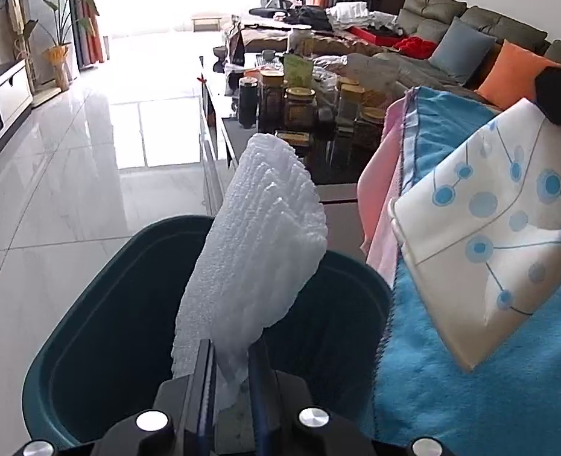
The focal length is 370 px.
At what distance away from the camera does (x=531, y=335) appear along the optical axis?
0.168 m

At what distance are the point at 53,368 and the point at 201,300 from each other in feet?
0.461

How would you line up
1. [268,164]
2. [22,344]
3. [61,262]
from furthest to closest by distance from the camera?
1. [61,262]
2. [22,344]
3. [268,164]

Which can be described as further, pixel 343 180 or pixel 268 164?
pixel 343 180

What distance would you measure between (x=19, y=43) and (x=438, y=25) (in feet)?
10.180

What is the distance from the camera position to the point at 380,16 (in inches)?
103.85

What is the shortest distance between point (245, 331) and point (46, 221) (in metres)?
1.476

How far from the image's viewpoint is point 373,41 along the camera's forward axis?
2.355 metres

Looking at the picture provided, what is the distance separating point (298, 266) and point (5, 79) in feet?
8.099

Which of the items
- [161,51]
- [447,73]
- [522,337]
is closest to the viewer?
[522,337]

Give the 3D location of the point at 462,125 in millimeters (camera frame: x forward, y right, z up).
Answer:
(392, 219, 123)

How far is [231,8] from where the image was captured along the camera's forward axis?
400.8 cm

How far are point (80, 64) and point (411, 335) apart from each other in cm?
357.6

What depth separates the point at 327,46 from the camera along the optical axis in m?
2.127

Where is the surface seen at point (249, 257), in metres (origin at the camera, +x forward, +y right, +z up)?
(0.118, -0.010, -0.009)

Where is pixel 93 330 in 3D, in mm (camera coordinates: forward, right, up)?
(225, -128, -70)

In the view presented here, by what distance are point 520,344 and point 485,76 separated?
7.302 feet

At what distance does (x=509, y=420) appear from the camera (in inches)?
5.06

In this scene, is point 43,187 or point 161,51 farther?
point 161,51

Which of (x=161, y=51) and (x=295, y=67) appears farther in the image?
(x=161, y=51)

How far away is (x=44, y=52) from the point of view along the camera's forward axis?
227.5cm

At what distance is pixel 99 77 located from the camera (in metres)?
2.711

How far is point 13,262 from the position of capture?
107.4cm
